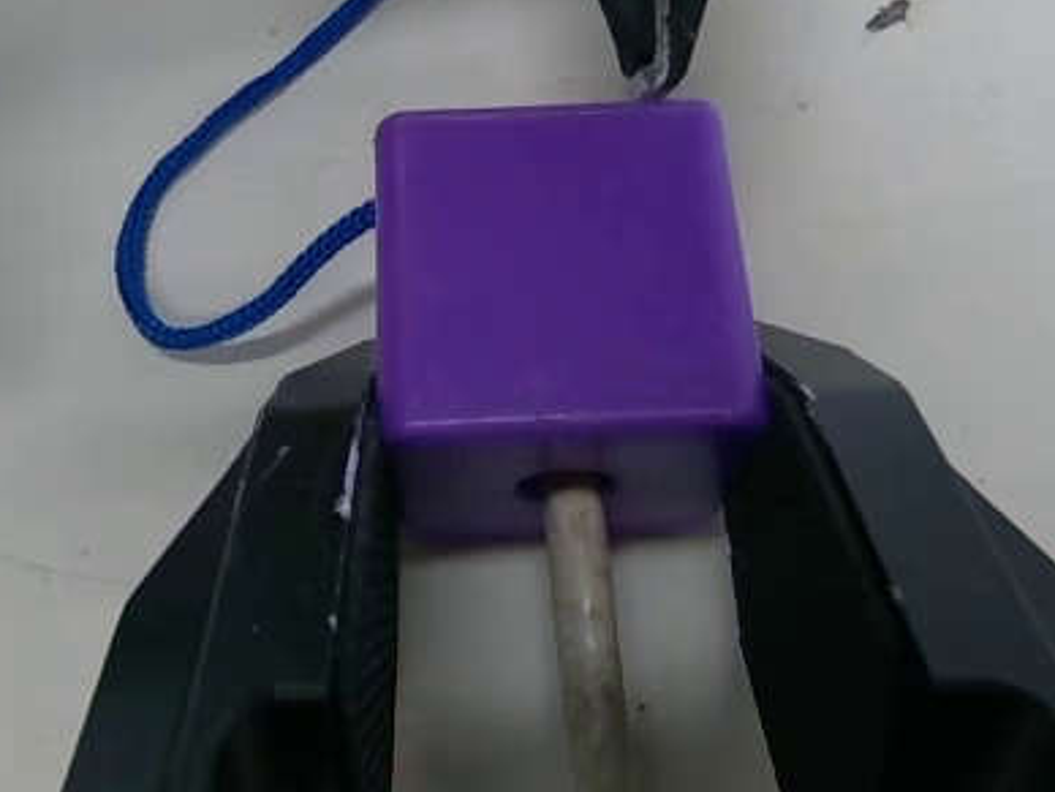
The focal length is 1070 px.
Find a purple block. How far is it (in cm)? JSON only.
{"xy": [566, 327], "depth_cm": 7.9}
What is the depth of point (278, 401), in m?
0.08
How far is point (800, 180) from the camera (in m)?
0.11
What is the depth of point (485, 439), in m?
0.08
